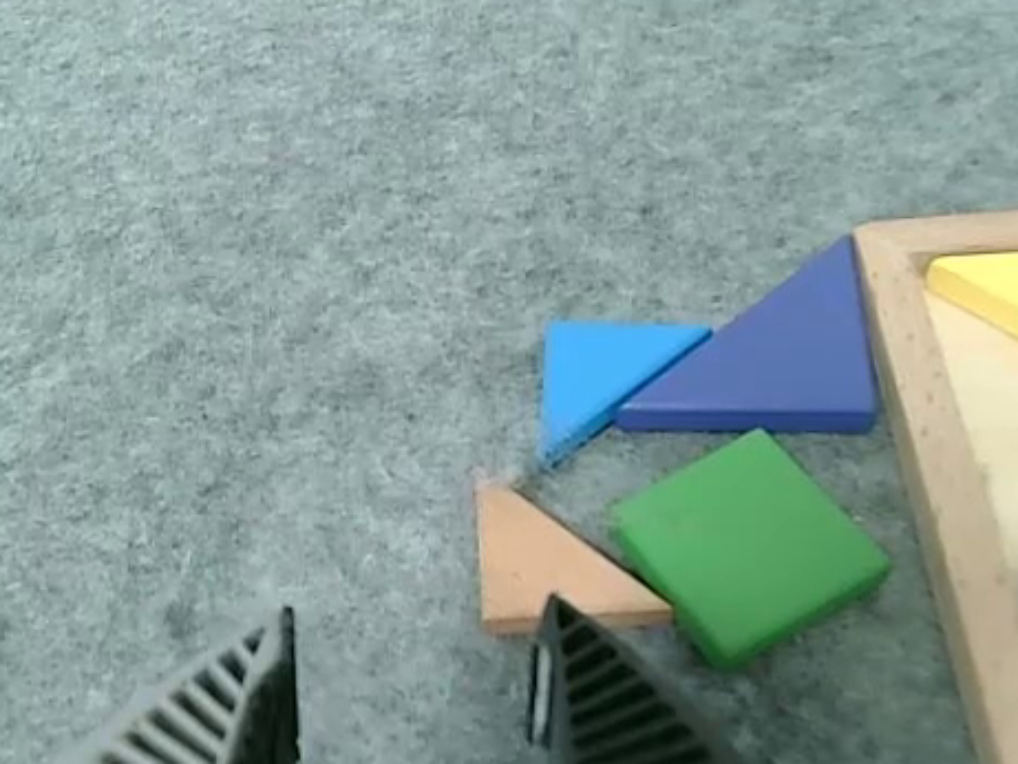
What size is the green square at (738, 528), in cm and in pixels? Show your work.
Actual size ≈ 3.3 cm
Edges: (700, 459), (796, 630)
Size in pixels = √((796 − 700)² + (630 − 459)²) = 196 px
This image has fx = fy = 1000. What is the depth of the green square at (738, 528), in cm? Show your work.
Depth = focal length × actual size / size in pixels = 1000 × 3.3 / 196 = 16.8 cm
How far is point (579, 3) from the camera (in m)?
0.256
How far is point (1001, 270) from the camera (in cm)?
19.7
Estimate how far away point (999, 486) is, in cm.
17.8
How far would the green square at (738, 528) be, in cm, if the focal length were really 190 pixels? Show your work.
Depth = focal length × actual size / size in pixels = 190 × 3.3 / 196 = 3.2 cm
